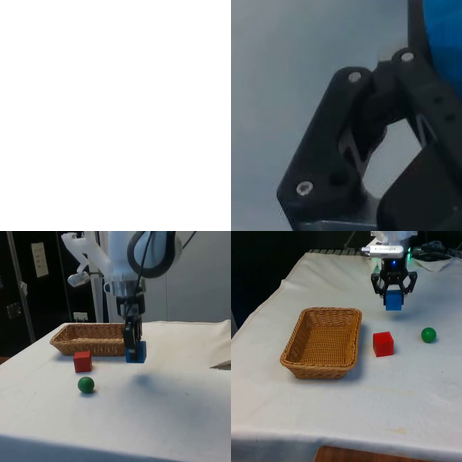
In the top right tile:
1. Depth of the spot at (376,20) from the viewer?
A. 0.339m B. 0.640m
A
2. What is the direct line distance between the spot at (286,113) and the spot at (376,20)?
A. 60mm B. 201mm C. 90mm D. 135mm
C
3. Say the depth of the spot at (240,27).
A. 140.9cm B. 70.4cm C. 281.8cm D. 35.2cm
D
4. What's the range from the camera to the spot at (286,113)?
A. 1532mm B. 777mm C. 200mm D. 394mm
D
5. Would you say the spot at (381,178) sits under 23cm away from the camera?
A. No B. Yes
A
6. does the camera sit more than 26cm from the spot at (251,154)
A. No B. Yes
B
